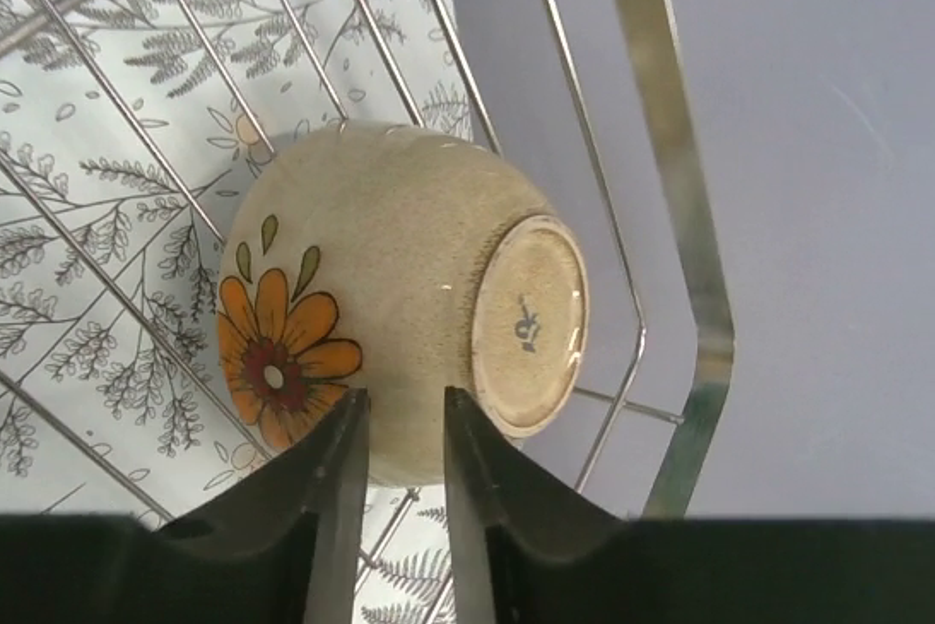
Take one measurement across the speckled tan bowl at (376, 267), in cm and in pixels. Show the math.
True size ~ 10.1 cm
Opposite edges: (226, 242), (578, 369)
Apparent size = sqrt((578 - 226)**2 + (369 - 242)**2) = 374 px
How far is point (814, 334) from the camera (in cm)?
28.2
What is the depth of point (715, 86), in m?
0.269
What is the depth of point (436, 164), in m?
0.160
